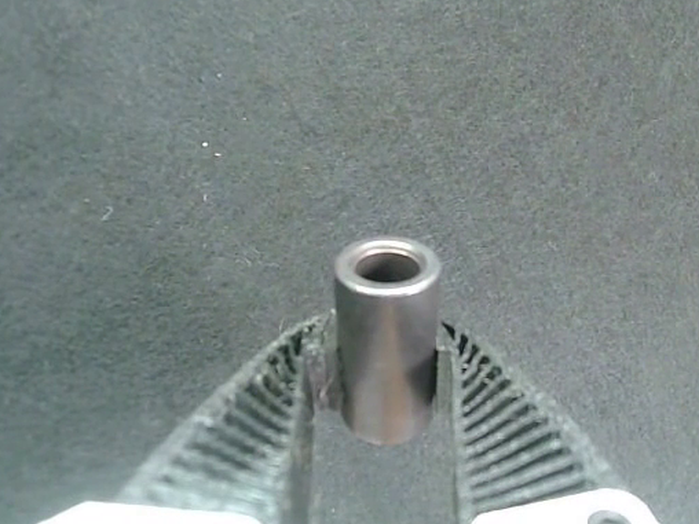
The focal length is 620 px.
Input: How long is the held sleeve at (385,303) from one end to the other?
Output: 4.1 cm
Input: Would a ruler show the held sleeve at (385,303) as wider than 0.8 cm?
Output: yes
